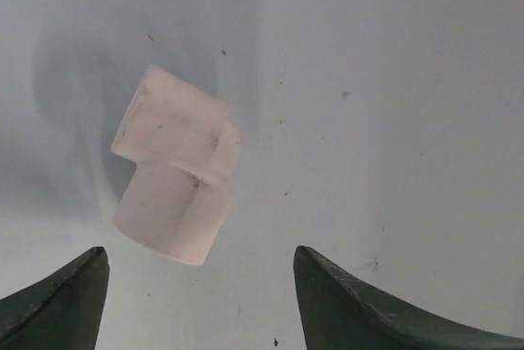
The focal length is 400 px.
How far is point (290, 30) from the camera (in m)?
0.173
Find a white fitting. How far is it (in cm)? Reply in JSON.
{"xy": [178, 135], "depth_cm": 13.1}
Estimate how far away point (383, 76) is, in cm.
19.5
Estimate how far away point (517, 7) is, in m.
0.216
